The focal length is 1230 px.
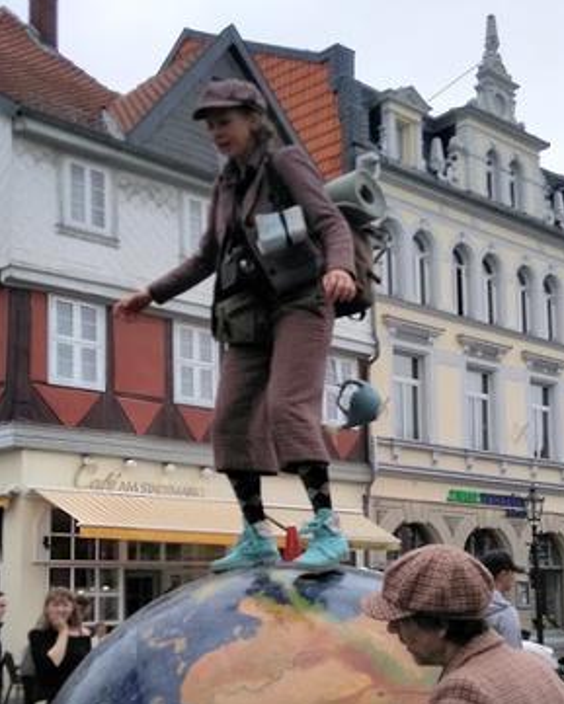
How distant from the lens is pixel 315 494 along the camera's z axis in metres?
4.59

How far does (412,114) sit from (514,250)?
4556mm

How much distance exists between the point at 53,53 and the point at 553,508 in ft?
53.0

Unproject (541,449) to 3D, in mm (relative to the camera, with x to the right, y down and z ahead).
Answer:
(6707, 2505, 31476)

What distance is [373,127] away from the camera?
97.6 feet

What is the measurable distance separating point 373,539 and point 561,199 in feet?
44.6

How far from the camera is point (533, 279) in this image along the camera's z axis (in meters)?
32.3

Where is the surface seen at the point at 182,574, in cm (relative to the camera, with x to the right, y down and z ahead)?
(-186, 414, 2276)

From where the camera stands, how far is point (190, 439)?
2317 cm

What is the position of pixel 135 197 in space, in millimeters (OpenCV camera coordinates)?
(-2686, -2815, 23294)

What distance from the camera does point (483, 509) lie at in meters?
28.8

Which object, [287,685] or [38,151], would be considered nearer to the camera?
[287,685]

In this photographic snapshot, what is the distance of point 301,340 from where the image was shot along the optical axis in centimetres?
459

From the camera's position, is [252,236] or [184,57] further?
[184,57]

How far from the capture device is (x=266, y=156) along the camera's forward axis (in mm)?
4767

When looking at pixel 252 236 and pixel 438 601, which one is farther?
pixel 252 236

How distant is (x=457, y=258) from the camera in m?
30.4

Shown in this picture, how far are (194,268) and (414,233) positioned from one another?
24.4 meters

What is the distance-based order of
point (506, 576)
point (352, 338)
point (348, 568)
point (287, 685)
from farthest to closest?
point (352, 338)
point (506, 576)
point (348, 568)
point (287, 685)

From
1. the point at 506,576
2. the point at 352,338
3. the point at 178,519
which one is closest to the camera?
the point at 506,576

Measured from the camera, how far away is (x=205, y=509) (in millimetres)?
22504

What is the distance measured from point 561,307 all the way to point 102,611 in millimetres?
16755

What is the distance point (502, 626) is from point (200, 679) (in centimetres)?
231
